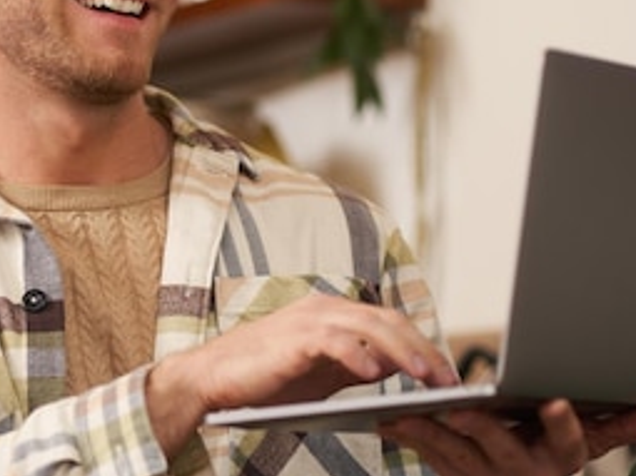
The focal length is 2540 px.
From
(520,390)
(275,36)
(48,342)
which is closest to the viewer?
(520,390)

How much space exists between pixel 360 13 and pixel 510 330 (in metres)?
1.80

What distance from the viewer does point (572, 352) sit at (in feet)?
5.88

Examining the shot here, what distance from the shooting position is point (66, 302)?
2.24 m

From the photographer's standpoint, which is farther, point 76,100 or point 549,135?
point 76,100

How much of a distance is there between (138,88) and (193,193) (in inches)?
4.3

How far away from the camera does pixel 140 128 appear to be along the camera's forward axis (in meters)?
2.39

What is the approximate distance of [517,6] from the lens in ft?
11.5

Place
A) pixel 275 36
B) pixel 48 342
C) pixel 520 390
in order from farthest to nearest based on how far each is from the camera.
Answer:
pixel 275 36 → pixel 48 342 → pixel 520 390

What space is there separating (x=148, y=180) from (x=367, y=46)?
3.89 ft

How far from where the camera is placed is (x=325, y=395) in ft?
6.43

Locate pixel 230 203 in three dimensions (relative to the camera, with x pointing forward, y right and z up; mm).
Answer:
(2329, -80, 32)

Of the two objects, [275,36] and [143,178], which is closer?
[143,178]

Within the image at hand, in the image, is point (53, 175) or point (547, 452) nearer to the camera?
point (547, 452)

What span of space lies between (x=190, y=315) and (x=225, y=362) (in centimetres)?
33

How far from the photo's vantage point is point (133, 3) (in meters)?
2.31

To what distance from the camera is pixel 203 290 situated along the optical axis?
224 centimetres

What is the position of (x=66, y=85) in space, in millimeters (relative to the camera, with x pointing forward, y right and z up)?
(2308, -229, 139)

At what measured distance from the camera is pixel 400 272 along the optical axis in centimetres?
238

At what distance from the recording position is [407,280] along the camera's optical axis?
7.81 ft

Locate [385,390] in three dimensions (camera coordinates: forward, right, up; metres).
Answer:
(2.31, 0.06, -0.14)

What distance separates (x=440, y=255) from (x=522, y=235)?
74.0 inches

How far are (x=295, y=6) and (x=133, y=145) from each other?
4.04 feet
